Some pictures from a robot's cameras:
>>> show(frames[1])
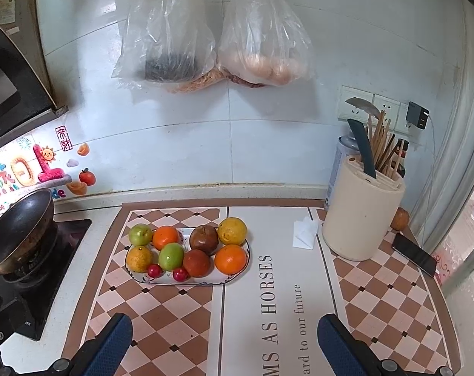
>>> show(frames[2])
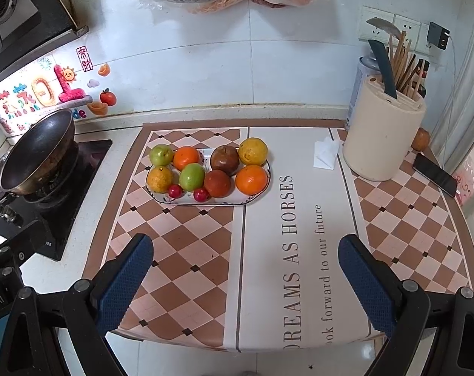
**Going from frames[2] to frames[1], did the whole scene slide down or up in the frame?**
Down

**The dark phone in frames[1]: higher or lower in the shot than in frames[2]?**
Lower

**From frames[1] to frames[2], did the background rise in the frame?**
Yes

